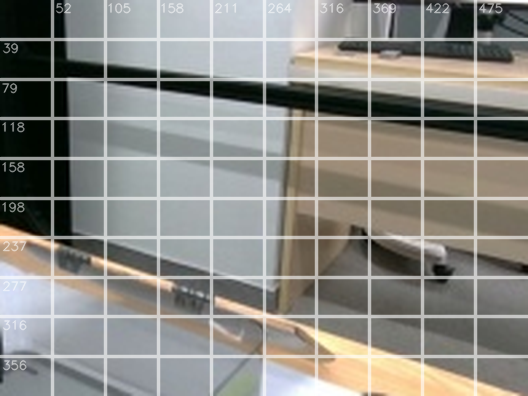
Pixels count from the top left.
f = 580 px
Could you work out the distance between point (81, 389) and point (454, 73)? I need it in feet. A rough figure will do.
4 feet

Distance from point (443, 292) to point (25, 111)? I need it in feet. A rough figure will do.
5 feet

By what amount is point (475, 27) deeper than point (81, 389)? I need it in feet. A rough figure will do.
4 feet

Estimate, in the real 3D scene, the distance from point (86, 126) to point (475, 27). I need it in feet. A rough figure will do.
4 feet

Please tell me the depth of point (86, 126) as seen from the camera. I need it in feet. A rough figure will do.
6 feet

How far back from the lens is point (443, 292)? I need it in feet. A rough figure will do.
6 feet

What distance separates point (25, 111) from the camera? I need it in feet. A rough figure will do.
5 feet

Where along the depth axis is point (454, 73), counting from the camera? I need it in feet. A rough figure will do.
4 feet

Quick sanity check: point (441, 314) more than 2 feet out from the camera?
yes

